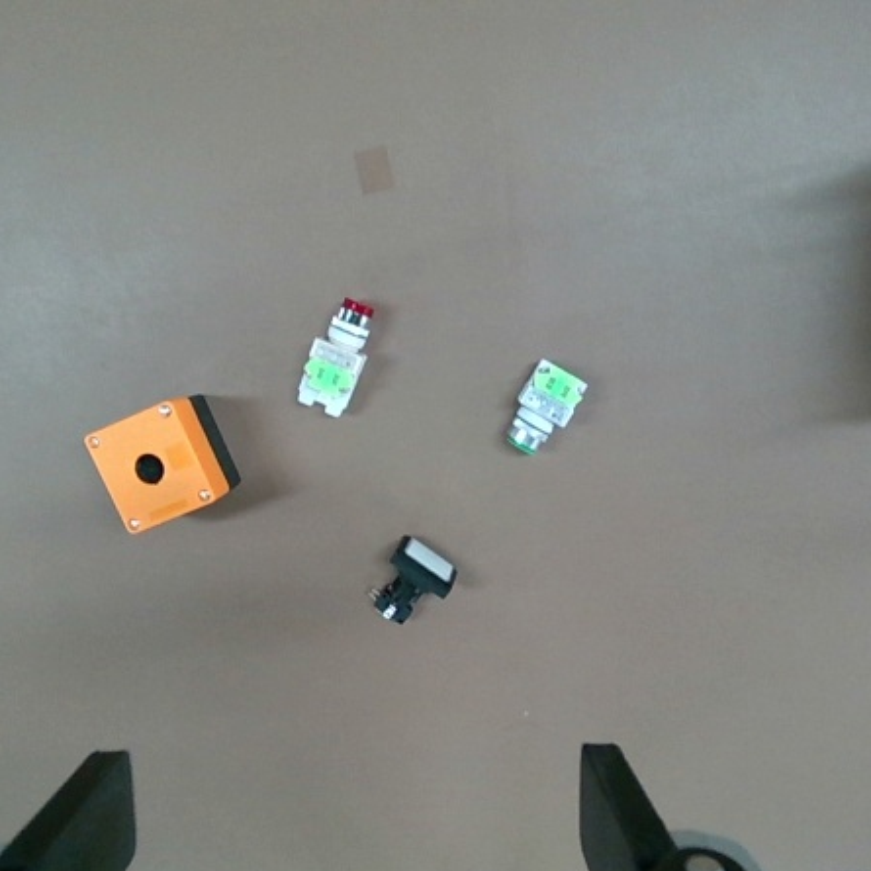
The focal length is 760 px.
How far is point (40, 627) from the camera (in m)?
0.629
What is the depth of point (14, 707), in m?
0.647
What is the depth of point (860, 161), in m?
0.512
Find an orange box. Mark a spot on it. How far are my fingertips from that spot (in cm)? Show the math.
Where the fingertips would meet: at (361, 765), depth ≈ 16.4 cm
Orange box: at (161, 460), depth ≈ 53.8 cm
Forward = object depth − fingertip depth = 53.8 − 16.4 = 37.4 cm
Right of the fingertips ≈ -16.6 cm
Down from the fingertips ≈ -7.5 cm
Distance = √(forward² + right² + down²) = √(37.4² + (-16.6)² + (-7.5)²) = 41.6 cm
